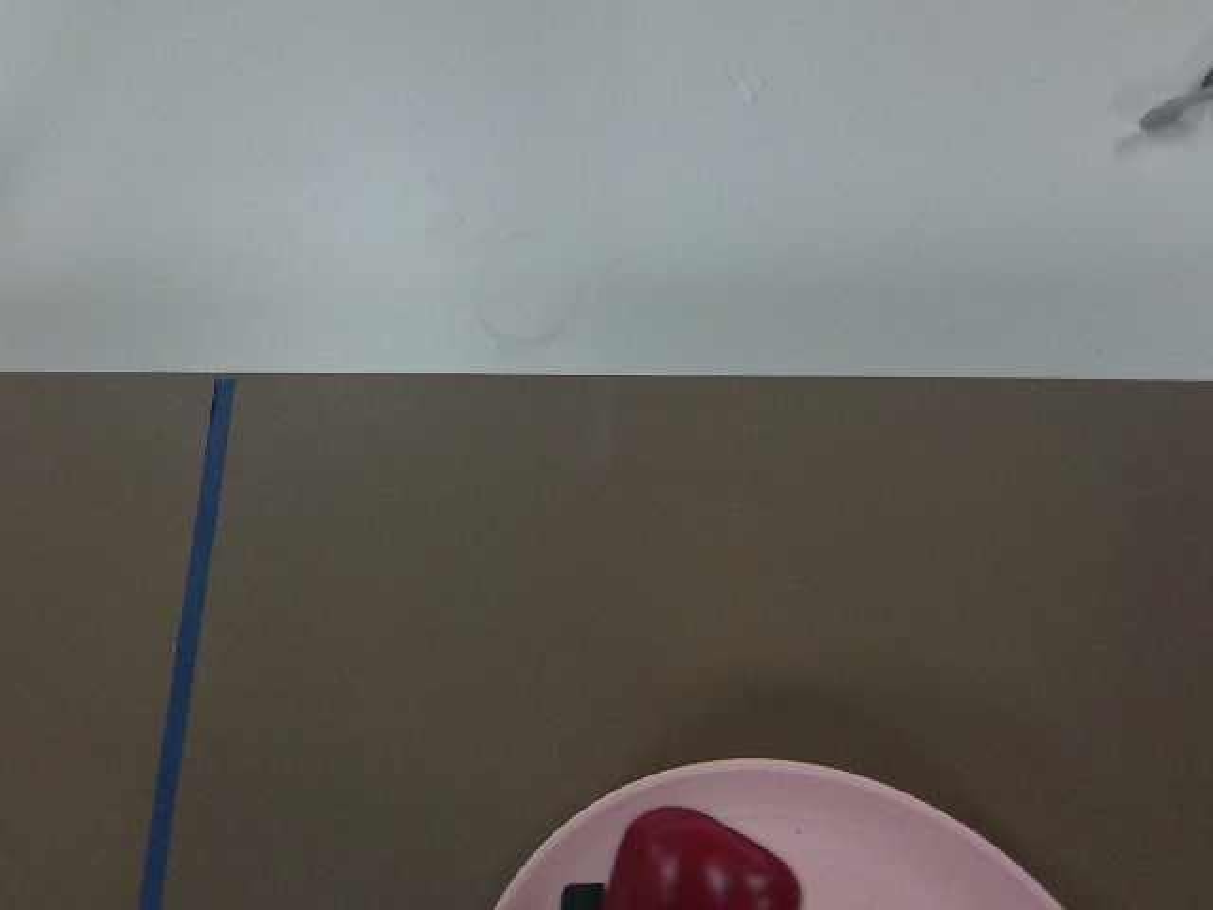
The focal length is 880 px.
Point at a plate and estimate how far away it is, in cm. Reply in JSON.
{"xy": [891, 837], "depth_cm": 25.8}
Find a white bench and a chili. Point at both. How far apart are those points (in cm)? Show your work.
White bench: pixel (607, 171), depth ≈ 44.7 cm
Chili: pixel (696, 863), depth ≈ 25.5 cm
Offset in the image plane ≈ 26.5 cm
Depth offset = 44.7 − 25.5 = 19.2 cm
Straight-line distance = √(offset in the image plane² + depth offset²) = √(26.5² + 19.2²) = 32.7 cm
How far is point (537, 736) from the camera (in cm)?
31.0
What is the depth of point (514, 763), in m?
0.31
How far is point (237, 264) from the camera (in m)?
0.51
